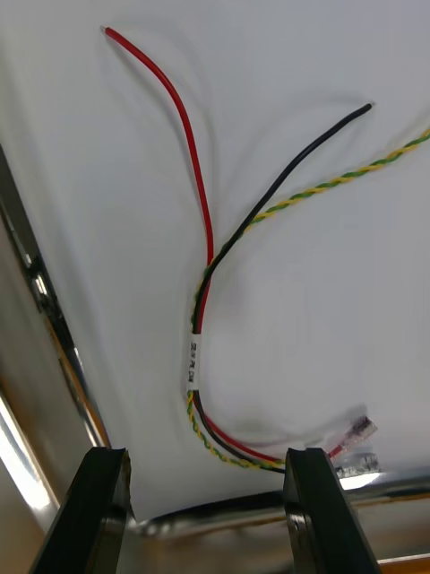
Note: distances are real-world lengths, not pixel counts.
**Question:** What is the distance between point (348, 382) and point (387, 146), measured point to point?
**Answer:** 8.8cm

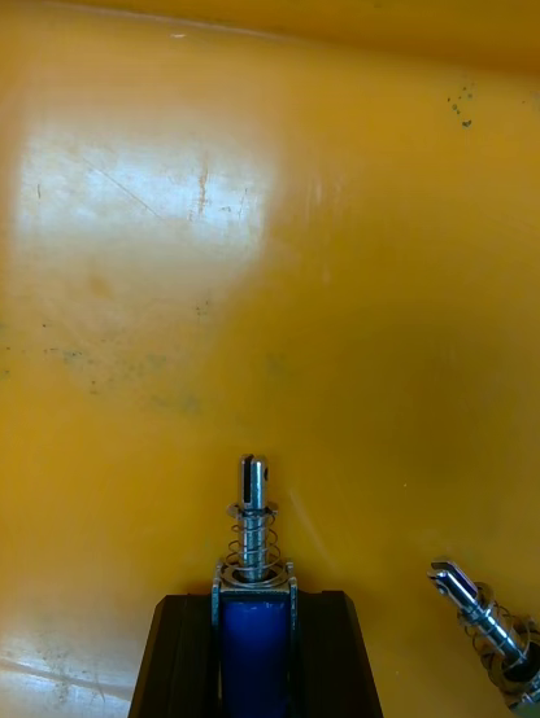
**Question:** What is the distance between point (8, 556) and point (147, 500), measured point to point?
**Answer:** 3.3cm

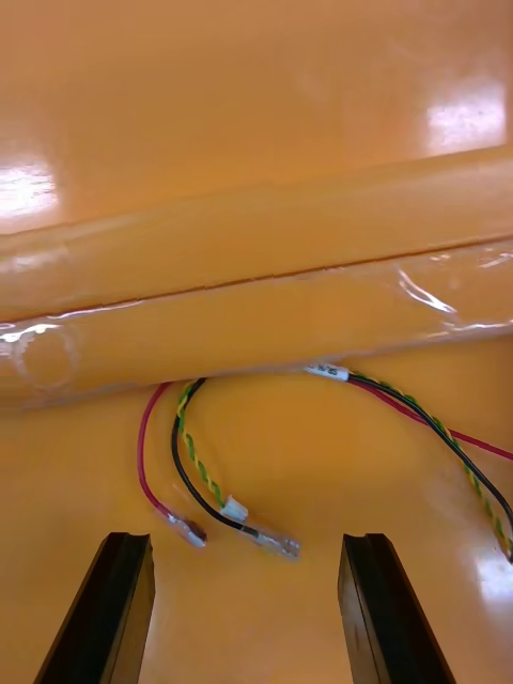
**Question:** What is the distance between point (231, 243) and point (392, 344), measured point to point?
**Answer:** 3.2cm

